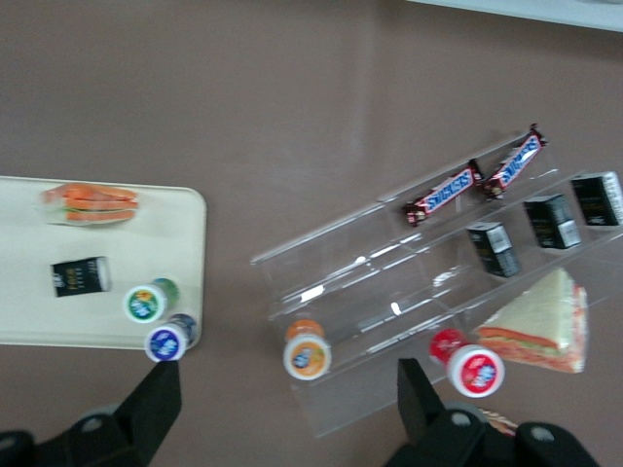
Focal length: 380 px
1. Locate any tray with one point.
(175, 234)
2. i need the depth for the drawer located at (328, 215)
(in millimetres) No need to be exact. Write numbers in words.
drawer not found
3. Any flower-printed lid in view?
no
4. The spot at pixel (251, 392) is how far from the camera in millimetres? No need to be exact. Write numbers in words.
six hundred twenty-seven millimetres
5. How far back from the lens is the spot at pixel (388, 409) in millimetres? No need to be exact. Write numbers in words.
six hundred forty-two millimetres
